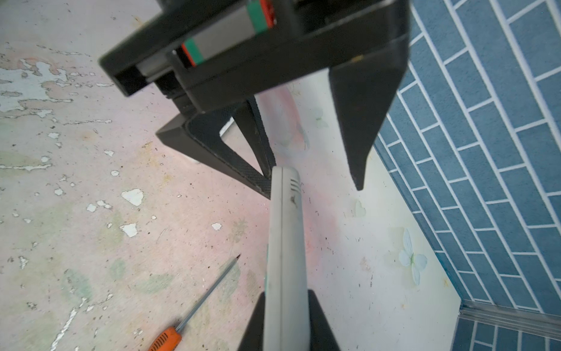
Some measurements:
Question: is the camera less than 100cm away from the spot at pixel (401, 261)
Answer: Yes

